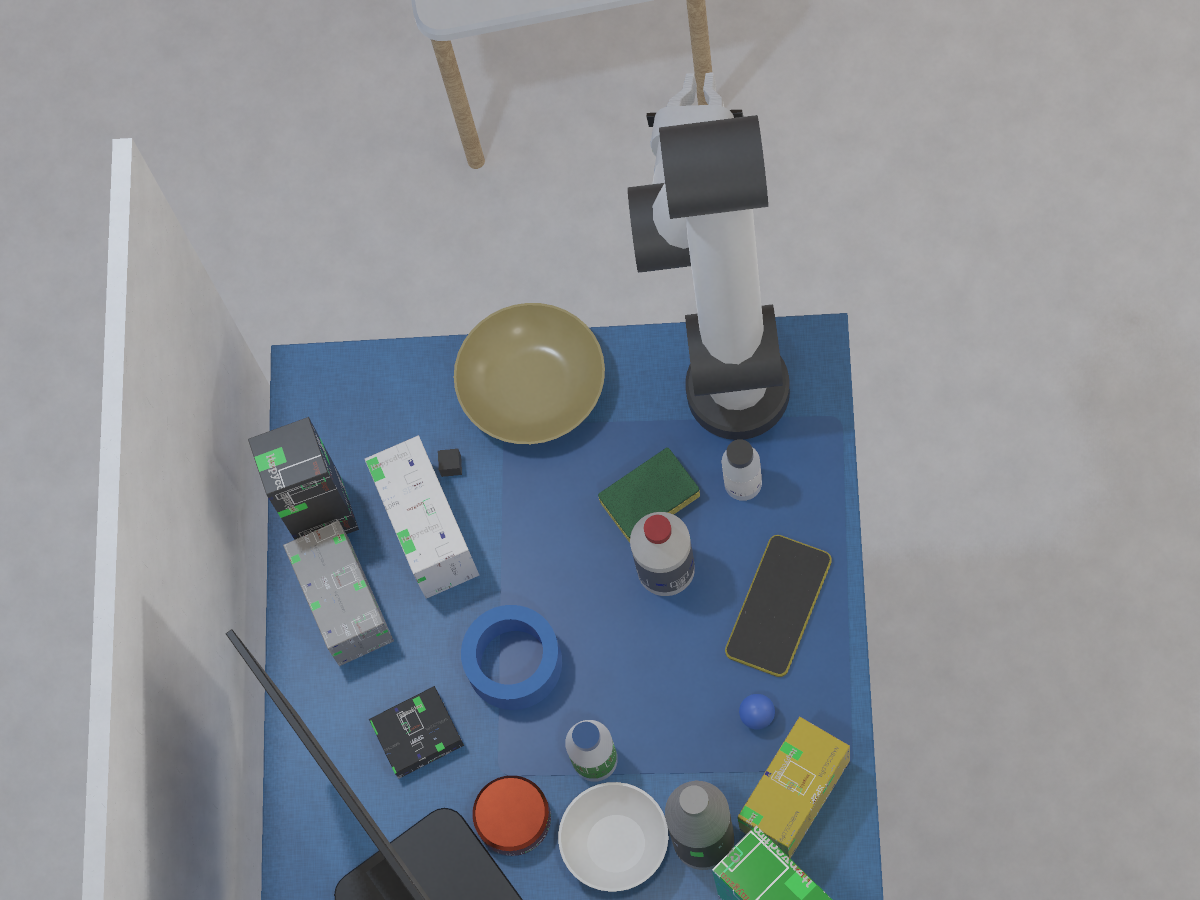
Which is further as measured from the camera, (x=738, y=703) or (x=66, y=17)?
(x=66, y=17)

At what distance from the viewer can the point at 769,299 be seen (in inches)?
166.33

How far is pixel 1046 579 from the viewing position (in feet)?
13.233

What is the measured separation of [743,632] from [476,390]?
16.97 inches

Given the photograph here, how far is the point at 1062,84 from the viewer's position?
430.7 centimetres

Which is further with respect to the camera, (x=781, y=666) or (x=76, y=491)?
(x=76, y=491)

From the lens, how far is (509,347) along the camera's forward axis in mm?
3200

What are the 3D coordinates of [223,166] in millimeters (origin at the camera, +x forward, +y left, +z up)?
(4386, 612, 461)

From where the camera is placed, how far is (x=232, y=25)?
14.676 ft

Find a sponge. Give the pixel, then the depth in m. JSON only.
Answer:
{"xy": [649, 491], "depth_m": 3.104}

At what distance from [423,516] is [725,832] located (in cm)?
50.1

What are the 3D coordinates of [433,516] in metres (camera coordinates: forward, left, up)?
(3.041, 0.188, -0.075)

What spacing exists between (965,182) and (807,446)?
125.1cm

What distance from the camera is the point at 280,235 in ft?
14.223

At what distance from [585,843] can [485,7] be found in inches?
56.31

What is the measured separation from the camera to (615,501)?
3104mm

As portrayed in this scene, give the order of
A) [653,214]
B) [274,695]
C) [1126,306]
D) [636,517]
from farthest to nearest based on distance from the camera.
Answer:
[1126,306] → [636,517] → [653,214] → [274,695]

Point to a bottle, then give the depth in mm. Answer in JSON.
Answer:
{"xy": [662, 553], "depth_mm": 2977}

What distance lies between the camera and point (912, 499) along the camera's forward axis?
4.094m
